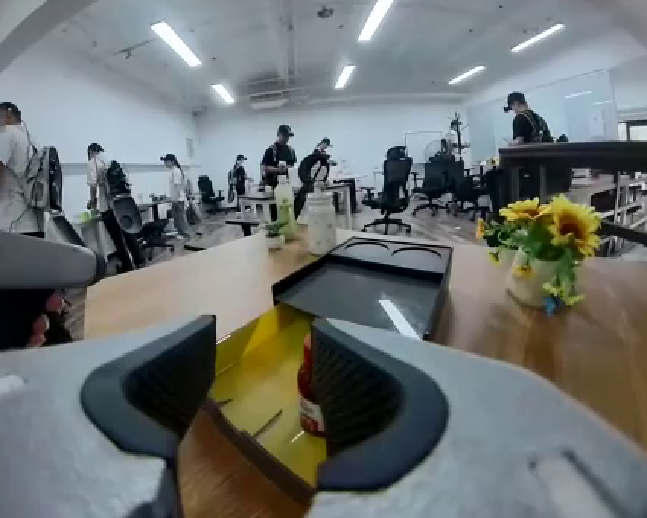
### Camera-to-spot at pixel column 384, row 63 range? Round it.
About 14 feet

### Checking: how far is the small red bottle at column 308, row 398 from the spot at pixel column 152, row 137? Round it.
About 17 feet

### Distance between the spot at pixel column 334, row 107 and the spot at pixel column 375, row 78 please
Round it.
About 5 feet

